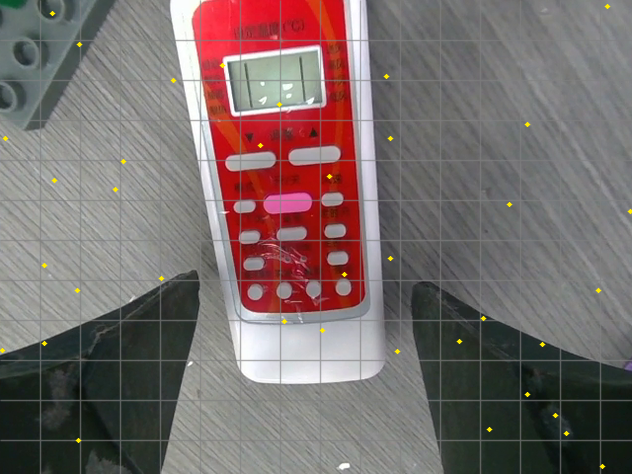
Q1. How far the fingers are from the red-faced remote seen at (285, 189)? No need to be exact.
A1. 4 cm

